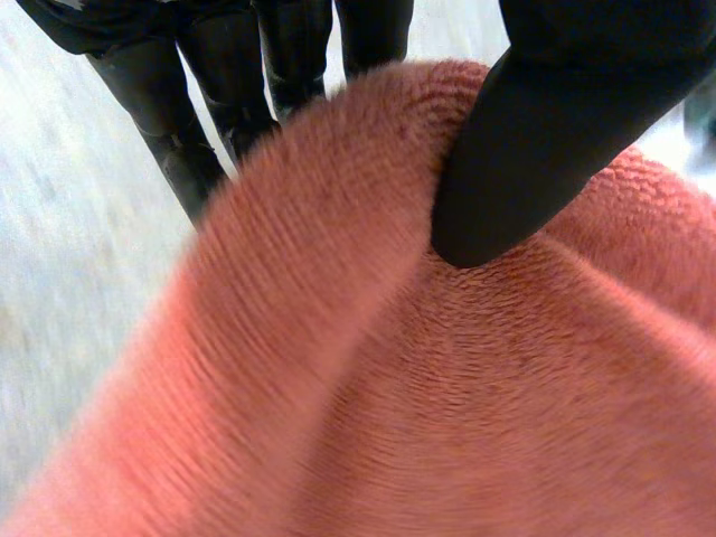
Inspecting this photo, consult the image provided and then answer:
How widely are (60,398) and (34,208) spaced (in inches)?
7.55

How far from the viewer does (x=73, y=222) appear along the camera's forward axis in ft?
1.47

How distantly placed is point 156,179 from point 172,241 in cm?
7.3

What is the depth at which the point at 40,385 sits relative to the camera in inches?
16.22

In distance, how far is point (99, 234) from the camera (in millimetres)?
455

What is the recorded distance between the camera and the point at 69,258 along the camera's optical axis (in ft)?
1.45

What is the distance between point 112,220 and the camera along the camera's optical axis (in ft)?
1.52

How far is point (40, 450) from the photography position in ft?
1.32

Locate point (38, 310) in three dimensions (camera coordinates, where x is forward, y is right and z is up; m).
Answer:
(0.423, -0.312, -0.037)

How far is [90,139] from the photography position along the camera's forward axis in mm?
470

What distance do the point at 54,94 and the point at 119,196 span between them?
0.13 metres

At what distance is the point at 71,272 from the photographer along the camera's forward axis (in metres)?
0.44

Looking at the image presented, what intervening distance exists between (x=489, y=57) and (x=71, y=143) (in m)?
0.61

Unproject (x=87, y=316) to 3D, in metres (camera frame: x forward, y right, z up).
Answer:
(0.437, -0.272, -0.044)

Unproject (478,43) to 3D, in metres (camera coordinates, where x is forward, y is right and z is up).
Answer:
(0.703, 0.192, 0.370)

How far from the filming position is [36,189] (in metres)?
0.44

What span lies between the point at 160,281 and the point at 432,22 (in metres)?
0.56

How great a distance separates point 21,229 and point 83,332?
0.391 ft
